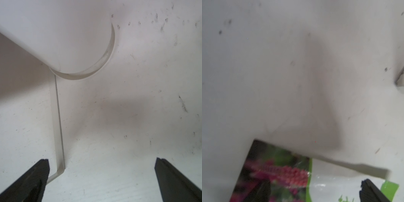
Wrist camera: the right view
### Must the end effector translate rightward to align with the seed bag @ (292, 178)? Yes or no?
No.

